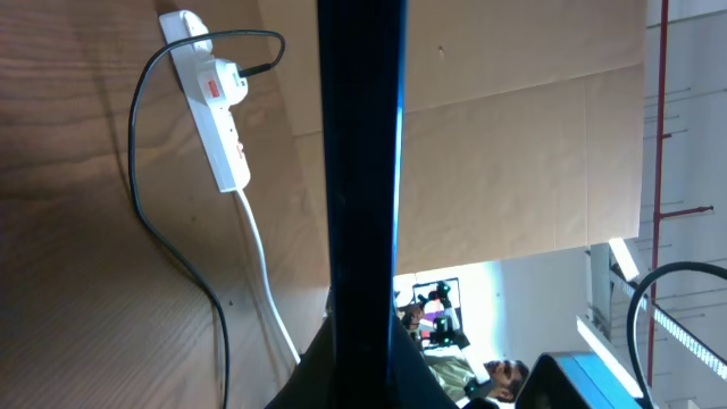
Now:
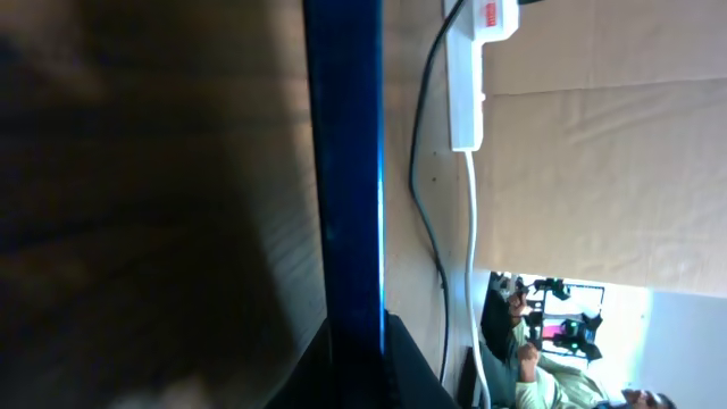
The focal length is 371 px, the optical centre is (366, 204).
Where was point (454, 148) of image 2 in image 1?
[222, 190]
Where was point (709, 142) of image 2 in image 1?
[450, 151]
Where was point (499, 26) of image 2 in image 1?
[222, 96]
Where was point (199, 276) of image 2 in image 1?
out of view
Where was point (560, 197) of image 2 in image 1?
hidden
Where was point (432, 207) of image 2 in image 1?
[195, 240]
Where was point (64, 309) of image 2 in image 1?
out of view
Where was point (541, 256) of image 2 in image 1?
hidden
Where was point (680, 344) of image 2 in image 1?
[525, 310]
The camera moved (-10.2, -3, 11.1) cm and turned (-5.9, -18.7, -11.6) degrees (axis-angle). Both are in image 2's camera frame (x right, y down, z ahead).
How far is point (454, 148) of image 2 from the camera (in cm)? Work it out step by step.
Match in image 1: (222, 190)
Lens distortion: small
Without the rotation = (222, 190) rotated by (5.9, 18.7, 11.6) degrees = (357, 138)
Parallax in x = 357 - 454 = -97 px
Pixels from centre = 357 - 366 = -9 px
Depth = (focal length * move right - pixels from centre * move ahead) / parallax = (371 * (-10.2) - (-9) * 11.1) / (-97) = (-3784.2 - (-99.9)) / (-97) = -3684.3 / (-97) = 38.0 cm
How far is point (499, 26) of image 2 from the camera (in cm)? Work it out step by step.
Match in image 1: (222, 96)
Lens distortion: small
Without the rotation = (222, 96) rotated by (5.9, 18.7, 11.6) degrees = (374, 46)
Parallax in x = 374 - 499 = -125 px
Pixels from centre = 374 - 366 = 8 px
Depth = (focal length * move right - pixels from centre * move ahead) / parallax = (371 * (-10.2) - 8 * 11.1) / (-125) = (-3784.2 - 88.8) / (-125) = -3873 / (-125) = 31.0 cm
